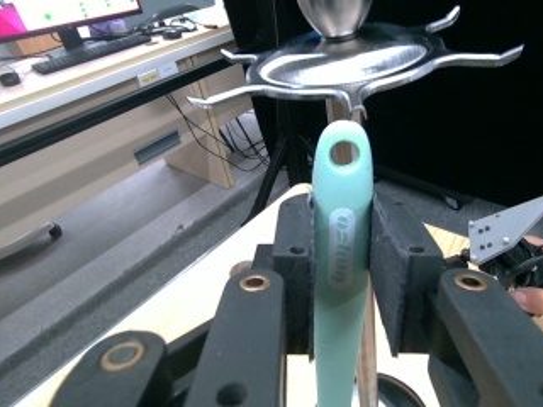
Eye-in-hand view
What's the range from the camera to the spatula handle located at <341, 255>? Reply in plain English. 0.109 meters.
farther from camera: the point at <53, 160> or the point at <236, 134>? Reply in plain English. The point at <236, 134> is deeper.
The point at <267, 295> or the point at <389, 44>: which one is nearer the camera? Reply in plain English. The closer one is the point at <267, 295>.
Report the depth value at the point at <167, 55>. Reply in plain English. Maybe 1.486 meters.
